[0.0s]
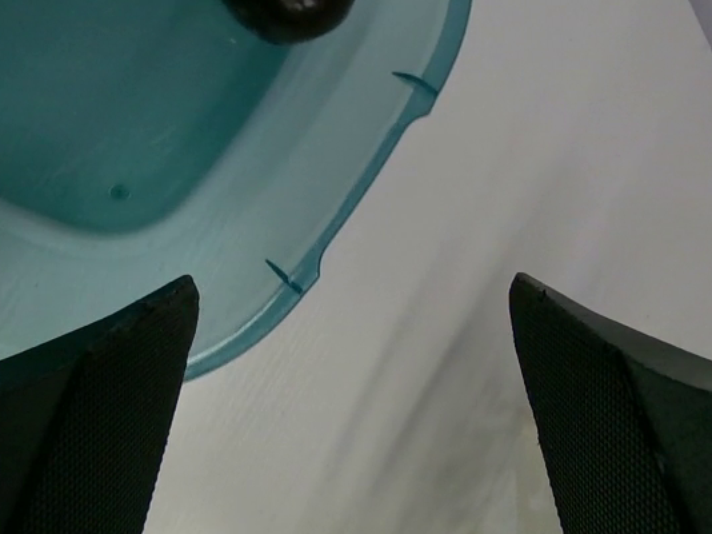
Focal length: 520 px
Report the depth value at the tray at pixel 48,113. roughly 8.8 inches
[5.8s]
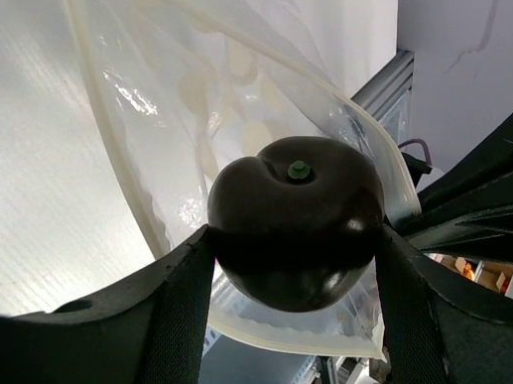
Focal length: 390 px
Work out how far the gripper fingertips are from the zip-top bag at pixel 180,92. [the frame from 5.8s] roughly 9.2 inches
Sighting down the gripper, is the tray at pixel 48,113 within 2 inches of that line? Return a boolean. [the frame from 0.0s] false
